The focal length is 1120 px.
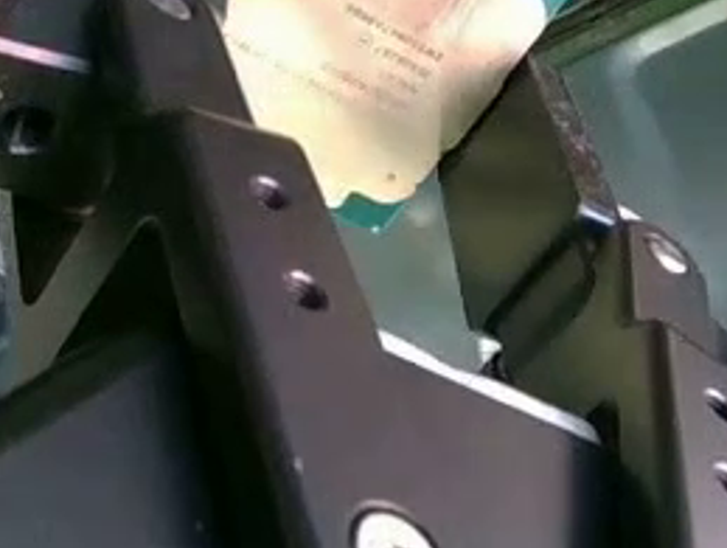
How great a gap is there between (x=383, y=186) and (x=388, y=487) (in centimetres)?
9.6

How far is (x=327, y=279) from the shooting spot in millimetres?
86

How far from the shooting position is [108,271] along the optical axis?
9.4 centimetres

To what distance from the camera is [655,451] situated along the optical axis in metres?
0.094

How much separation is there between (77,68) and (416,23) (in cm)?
5.7

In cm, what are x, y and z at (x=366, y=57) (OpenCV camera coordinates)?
(0.0, -2.9, 15.0)

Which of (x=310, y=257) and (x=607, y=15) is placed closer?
(x=310, y=257)

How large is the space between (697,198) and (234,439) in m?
0.238

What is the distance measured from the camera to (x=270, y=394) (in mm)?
72

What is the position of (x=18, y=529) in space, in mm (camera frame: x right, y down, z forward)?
(-19, 14, 64)

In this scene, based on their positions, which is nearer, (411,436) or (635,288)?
(411,436)

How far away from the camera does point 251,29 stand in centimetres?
14.6

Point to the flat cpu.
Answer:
(380,18)

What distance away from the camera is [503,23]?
5.83 inches

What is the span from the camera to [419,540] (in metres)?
0.070

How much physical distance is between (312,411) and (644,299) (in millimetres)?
55

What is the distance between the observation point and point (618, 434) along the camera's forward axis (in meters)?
0.102
